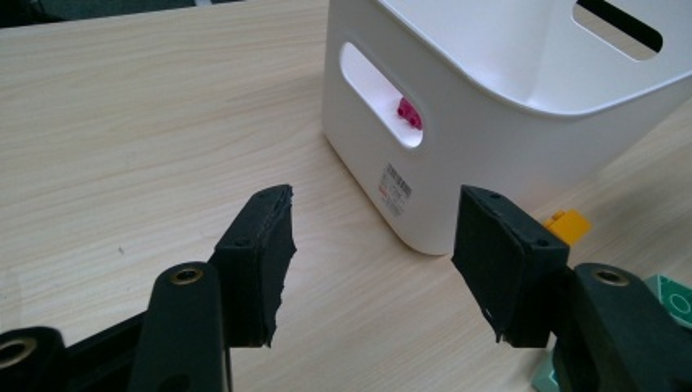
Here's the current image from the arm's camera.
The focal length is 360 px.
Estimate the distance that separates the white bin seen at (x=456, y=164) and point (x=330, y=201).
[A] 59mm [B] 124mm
[B] 124mm
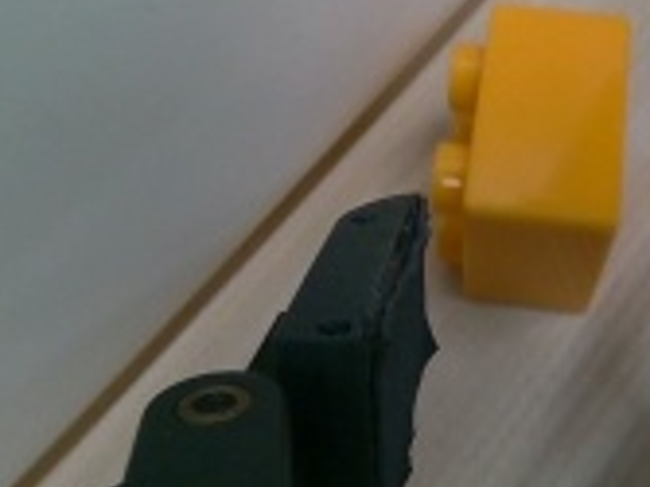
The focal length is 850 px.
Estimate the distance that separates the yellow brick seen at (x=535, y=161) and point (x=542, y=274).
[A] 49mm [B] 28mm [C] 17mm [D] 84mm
[C] 17mm
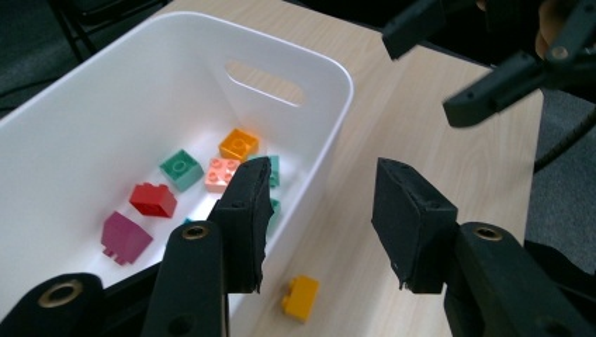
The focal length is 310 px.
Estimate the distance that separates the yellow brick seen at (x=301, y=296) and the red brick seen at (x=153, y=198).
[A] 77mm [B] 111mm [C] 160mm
[C] 160mm
